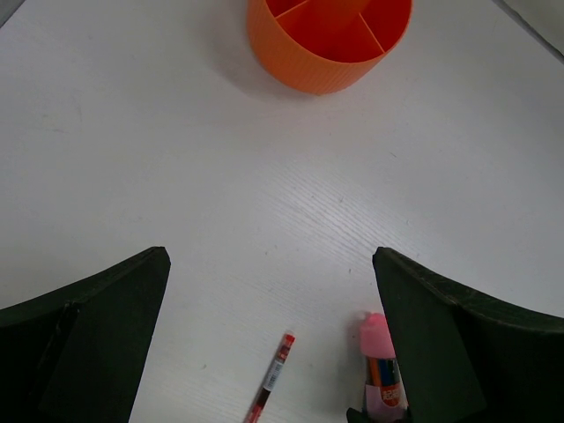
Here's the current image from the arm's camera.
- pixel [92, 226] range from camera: 324 millimetres.
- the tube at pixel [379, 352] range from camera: 359 millimetres.
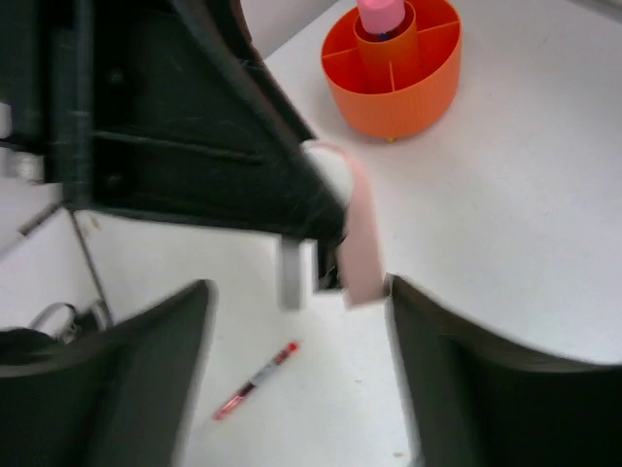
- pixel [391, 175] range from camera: 447 millimetres.
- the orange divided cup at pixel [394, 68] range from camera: 393 millimetres.
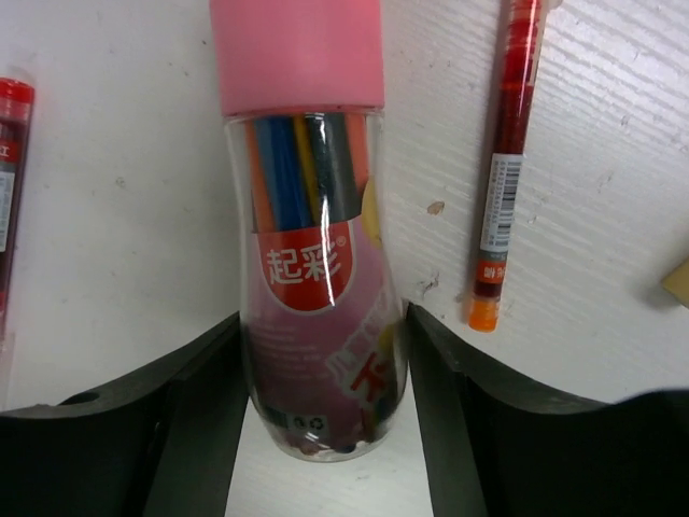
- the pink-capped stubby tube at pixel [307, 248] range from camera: 108 millimetres.
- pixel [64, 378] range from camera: 171 millimetres.
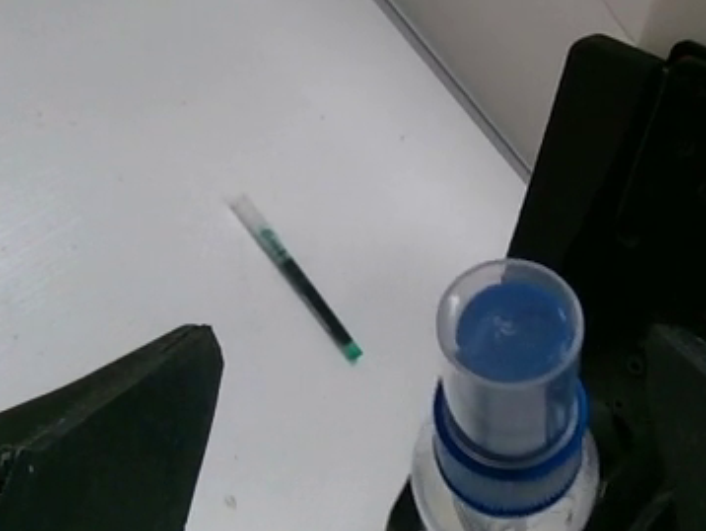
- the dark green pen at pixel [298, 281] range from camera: 556 millimetres.
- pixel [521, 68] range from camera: 814 millimetres.
